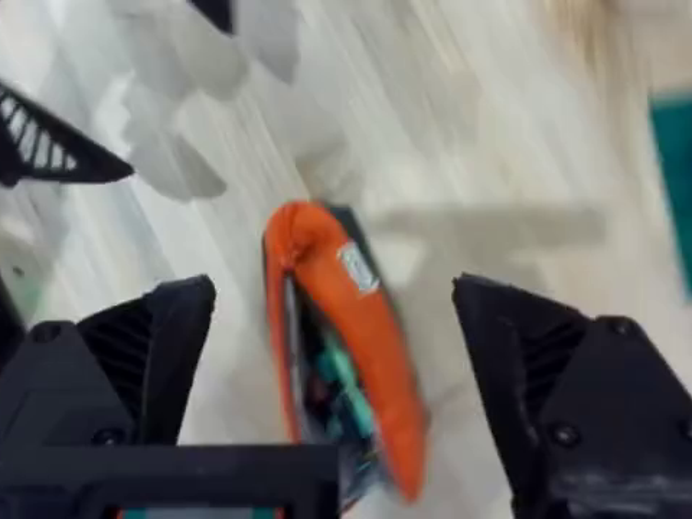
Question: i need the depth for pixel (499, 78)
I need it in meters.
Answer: 0.411 meters

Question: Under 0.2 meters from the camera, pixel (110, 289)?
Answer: no

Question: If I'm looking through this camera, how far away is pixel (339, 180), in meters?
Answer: 0.428 meters

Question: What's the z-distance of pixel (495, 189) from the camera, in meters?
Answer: 0.415 meters

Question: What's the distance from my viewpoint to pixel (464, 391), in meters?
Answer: 0.427 meters

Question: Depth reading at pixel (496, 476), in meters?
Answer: 0.430 meters

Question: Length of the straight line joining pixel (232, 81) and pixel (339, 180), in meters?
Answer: 0.122 meters

